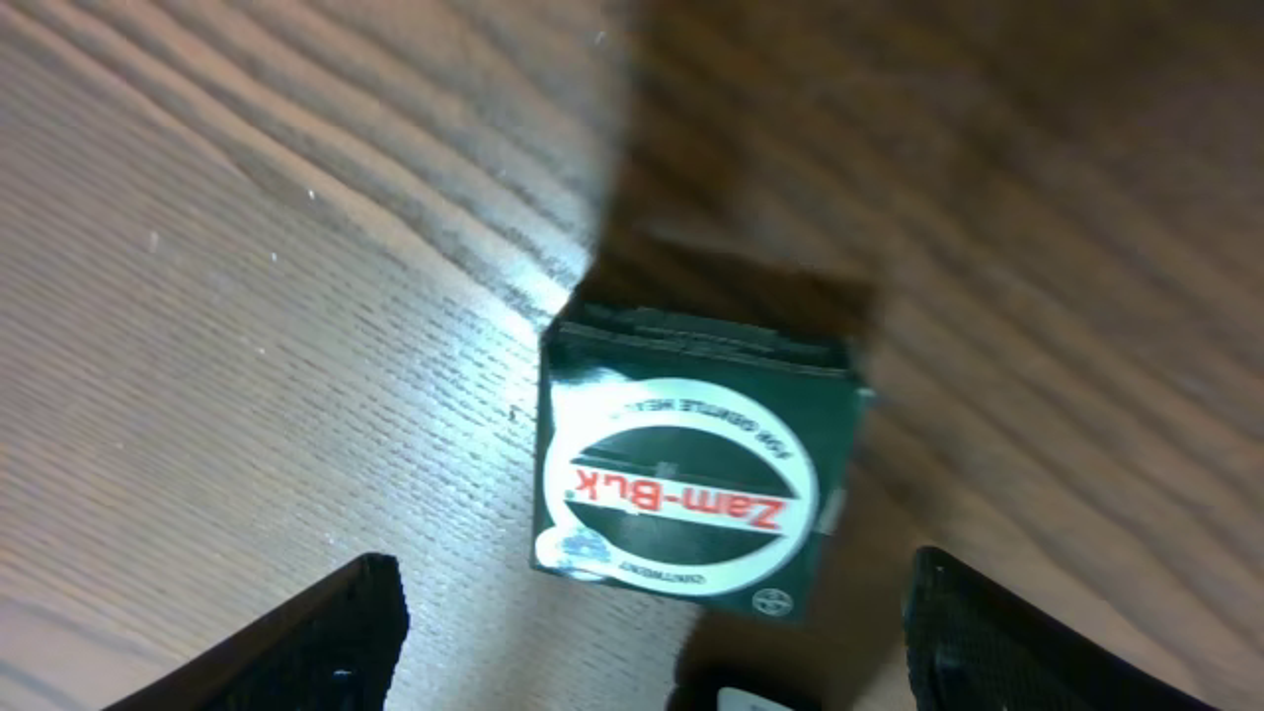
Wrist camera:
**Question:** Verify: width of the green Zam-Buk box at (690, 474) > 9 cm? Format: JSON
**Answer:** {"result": false}

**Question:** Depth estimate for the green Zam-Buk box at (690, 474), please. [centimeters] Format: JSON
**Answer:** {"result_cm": 12.9}

